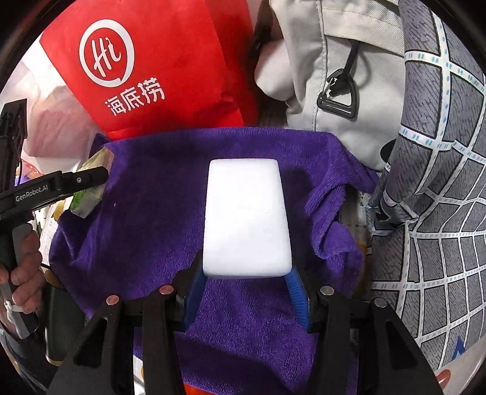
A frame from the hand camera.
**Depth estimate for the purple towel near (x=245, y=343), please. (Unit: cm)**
Roughly 10.8 cm.

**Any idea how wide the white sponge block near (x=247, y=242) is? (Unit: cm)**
roughly 5.2 cm

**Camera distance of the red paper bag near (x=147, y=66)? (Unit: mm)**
113 mm, roughly.

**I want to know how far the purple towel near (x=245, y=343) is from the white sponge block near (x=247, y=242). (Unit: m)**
roughly 0.077 m

